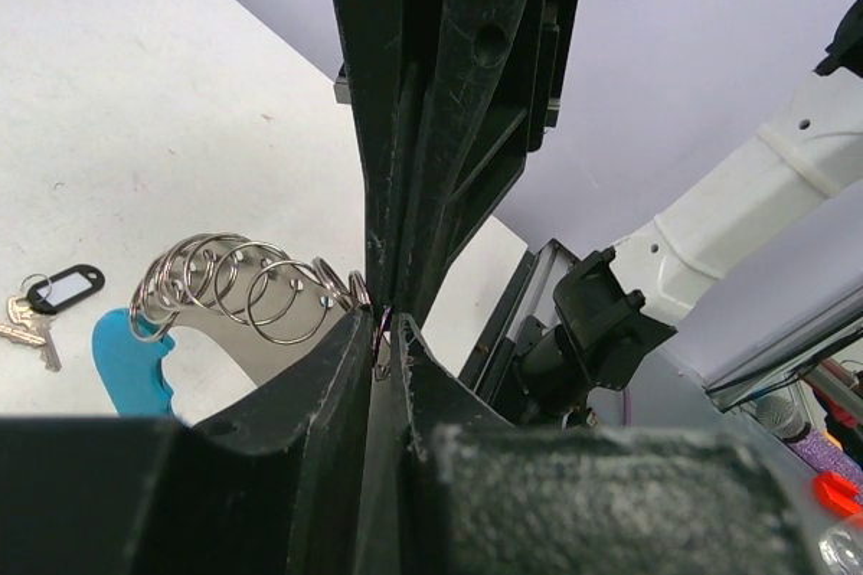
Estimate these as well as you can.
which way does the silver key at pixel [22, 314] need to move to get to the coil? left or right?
right
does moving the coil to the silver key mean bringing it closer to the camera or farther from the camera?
farther
